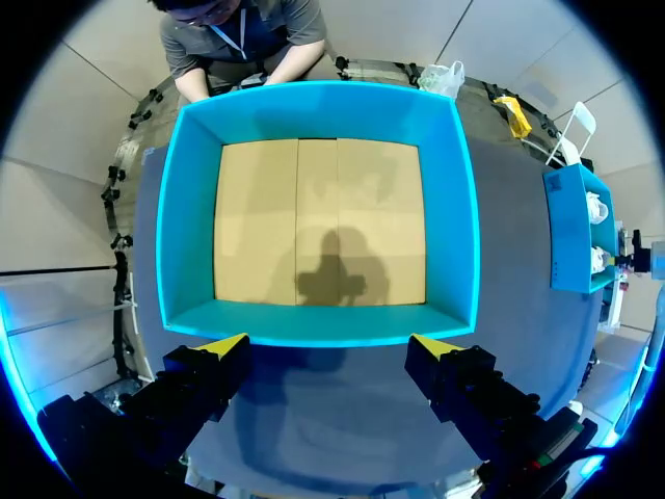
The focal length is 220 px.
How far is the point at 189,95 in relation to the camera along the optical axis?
480 mm

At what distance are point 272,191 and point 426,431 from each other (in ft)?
1.960

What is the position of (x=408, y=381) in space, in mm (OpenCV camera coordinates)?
(147, 237, 345)

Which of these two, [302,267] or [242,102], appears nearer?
[242,102]

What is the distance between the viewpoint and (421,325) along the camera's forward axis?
23.0 cm

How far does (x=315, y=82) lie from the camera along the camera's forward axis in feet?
0.665

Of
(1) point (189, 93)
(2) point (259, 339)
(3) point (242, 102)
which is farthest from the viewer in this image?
(1) point (189, 93)

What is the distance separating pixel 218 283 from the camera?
1.105 ft

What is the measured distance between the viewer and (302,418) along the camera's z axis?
34.3 centimetres

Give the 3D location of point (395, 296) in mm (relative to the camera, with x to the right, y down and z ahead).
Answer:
(104, 68, 338)

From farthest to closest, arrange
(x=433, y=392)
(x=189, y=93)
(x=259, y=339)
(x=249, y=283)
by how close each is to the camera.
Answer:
(x=189, y=93)
(x=249, y=283)
(x=259, y=339)
(x=433, y=392)

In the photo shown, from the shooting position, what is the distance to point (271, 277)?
0.338 metres

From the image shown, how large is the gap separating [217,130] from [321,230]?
0.796ft

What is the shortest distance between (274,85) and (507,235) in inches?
19.15

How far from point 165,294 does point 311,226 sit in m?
0.233

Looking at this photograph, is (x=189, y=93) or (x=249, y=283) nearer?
(x=249, y=283)

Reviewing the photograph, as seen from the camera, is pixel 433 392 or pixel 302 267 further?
pixel 302 267

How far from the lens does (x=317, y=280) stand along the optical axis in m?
0.339

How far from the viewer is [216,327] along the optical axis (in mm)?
214

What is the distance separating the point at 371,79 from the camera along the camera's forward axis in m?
1.146

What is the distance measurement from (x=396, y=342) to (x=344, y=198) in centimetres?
22.8

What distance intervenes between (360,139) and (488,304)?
0.395 metres

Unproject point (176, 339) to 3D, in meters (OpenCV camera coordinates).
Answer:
(-0.314, 0.172, 0.342)
